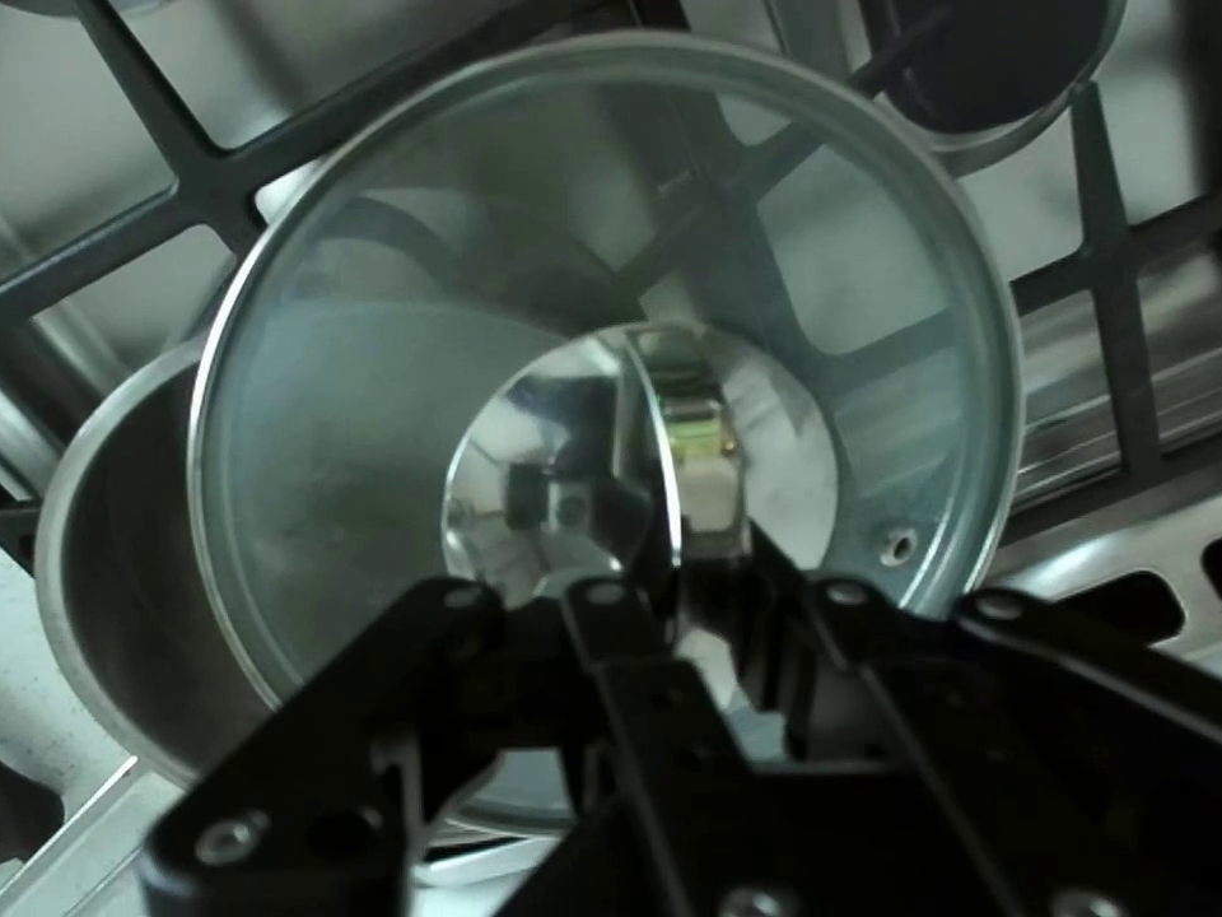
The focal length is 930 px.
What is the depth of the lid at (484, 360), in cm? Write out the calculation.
Real size ≈ 16.2 cm
Opposite edges: (195, 398), (1006, 293)
Apparent size = √((1006 - 195)² + (398 - 293)²) = 818 px
Distance from the camera = focal length · real size / apparent size = 930 · 16.2 / 818 = 18.4 cm
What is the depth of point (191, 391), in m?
0.19
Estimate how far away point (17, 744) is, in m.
0.44
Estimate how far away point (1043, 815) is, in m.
0.08
